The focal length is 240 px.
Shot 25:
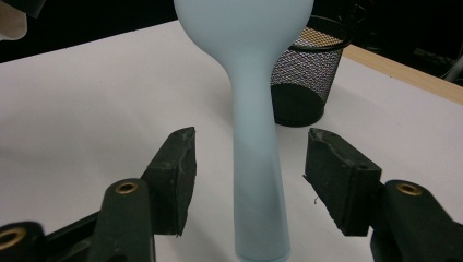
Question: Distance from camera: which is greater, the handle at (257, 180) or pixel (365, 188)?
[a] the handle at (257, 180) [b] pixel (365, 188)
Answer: [a]

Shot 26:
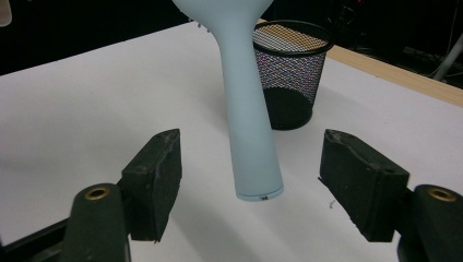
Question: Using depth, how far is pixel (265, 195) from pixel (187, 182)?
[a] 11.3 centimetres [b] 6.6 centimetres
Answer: [a]

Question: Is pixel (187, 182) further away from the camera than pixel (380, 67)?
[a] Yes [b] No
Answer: [b]

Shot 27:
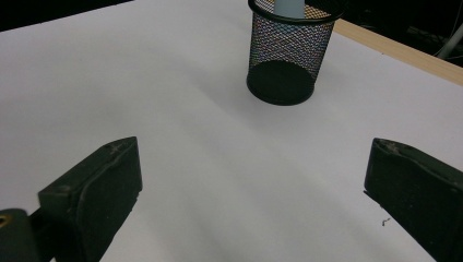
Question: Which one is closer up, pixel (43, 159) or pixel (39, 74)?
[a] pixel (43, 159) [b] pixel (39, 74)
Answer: [a]

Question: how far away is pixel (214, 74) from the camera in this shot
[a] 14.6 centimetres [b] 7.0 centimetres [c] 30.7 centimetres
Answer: [c]

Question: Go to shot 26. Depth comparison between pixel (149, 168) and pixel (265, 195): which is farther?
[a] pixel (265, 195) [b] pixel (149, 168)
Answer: [a]

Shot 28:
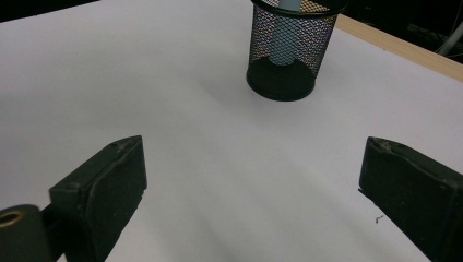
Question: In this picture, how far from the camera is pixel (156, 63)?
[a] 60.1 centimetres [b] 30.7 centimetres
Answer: [b]

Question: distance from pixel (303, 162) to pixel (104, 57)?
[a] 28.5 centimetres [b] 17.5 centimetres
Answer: [a]

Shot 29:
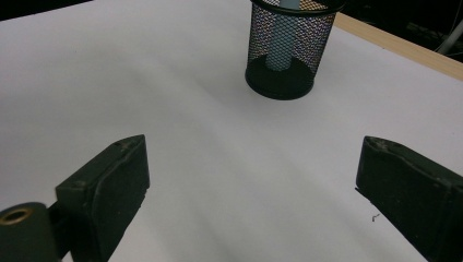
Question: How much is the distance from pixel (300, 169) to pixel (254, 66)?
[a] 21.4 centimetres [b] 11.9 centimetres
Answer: [b]

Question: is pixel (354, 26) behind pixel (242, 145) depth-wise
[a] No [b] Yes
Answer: [b]

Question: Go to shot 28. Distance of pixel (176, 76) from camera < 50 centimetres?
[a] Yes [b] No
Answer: [a]

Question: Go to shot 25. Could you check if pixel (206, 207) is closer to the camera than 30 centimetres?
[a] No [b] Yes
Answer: [b]

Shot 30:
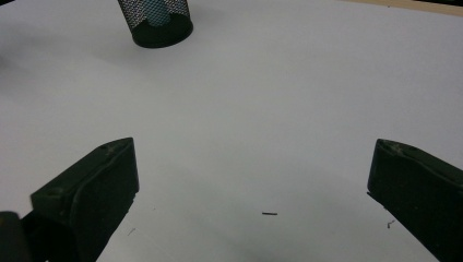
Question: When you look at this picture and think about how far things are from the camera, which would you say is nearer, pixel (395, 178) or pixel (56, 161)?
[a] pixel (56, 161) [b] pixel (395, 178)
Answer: [b]

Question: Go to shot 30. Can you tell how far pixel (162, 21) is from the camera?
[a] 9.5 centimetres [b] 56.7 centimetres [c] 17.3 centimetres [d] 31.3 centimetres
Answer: [d]

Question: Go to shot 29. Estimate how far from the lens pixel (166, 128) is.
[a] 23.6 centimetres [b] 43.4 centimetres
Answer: [a]

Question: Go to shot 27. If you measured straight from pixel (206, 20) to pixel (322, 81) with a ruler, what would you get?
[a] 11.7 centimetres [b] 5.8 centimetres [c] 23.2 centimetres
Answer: [c]

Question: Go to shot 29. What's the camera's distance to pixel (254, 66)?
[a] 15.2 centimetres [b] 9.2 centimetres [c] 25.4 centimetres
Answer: [c]

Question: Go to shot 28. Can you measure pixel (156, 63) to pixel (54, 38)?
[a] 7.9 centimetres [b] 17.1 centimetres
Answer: [b]

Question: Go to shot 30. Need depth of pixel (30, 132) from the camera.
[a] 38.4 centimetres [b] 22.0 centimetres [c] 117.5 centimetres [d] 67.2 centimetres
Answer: [b]

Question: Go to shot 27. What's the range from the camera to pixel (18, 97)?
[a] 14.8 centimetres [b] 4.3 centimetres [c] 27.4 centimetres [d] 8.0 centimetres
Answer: [c]

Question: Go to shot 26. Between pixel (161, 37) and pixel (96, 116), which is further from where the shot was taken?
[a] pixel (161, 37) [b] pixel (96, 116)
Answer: [a]

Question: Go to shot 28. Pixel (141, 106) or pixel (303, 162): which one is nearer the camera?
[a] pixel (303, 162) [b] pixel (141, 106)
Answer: [a]

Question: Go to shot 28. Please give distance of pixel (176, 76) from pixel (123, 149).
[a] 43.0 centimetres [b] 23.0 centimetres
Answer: [b]

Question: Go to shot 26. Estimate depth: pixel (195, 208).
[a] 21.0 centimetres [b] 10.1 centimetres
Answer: [a]

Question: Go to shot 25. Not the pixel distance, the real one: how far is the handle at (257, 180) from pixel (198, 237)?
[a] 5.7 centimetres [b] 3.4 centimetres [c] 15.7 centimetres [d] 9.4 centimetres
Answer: [d]

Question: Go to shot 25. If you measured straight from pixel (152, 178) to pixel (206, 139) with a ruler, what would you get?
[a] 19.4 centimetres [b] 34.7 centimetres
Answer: [a]

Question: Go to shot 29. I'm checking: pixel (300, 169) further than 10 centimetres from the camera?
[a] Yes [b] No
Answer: [a]

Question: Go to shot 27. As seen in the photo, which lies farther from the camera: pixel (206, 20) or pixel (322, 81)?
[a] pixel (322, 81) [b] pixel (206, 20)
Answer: [b]

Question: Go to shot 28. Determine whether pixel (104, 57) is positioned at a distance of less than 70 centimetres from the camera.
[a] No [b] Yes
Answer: [b]

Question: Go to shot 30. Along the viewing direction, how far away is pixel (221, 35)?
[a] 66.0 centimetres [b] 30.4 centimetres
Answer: [b]

